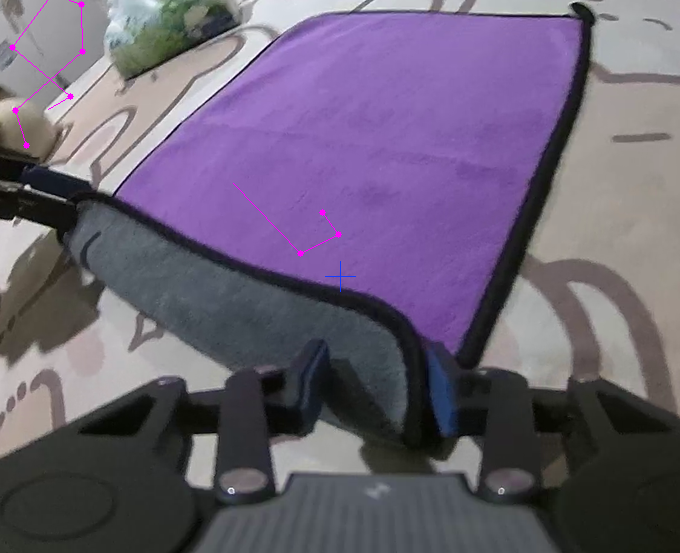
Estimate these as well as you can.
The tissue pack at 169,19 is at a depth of 46.1 cm.
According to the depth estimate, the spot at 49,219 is 25.9 cm from the camera.
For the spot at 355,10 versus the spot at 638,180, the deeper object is the spot at 355,10.
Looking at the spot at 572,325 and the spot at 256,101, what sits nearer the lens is the spot at 572,325.
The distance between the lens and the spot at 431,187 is 22.4 cm.
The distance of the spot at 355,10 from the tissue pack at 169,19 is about 23.8 cm.
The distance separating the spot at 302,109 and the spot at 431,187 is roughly 13.3 cm.
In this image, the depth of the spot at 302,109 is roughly 30.5 cm.
